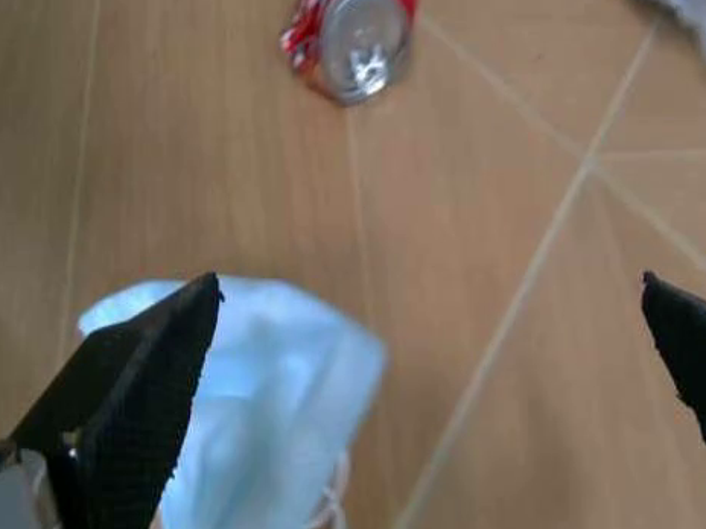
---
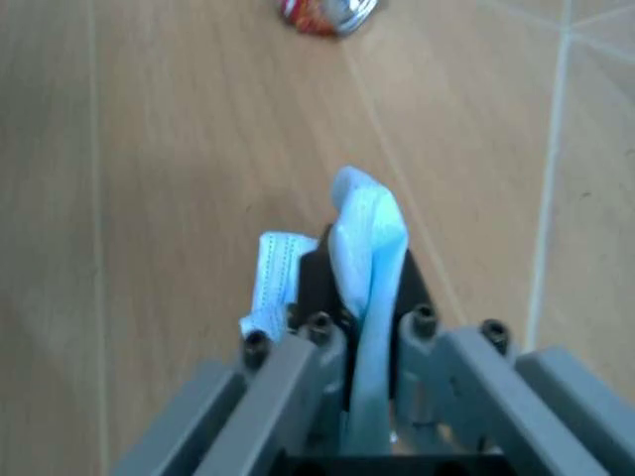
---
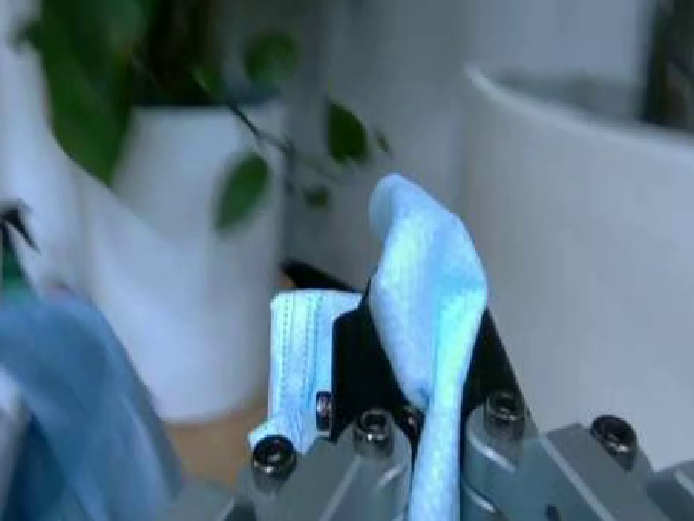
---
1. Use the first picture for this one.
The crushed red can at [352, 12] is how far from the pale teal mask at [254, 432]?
Roughly 16.8cm in a straight line.
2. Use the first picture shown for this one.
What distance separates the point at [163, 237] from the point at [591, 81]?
~27.9cm
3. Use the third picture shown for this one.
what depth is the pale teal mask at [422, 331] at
Approximately 11.1cm.
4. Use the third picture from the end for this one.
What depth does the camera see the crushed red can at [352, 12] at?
Roughly 26.3cm.
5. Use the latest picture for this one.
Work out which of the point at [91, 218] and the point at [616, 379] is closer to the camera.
The point at [616, 379] is closer.
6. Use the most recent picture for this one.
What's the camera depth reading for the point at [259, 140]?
Maybe 78.2cm.
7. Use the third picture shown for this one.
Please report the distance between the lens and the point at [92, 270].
Close to 83.5cm.
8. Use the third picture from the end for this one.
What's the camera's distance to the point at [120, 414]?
That's 7.9cm.
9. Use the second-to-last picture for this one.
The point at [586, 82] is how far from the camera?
That's 20.3cm.
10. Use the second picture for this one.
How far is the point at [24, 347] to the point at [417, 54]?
Estimated: 23.9cm.
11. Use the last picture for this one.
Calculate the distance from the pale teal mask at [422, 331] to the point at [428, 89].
The distance is about 92.5cm.
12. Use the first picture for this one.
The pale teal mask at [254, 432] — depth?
Maybe 21.3cm.
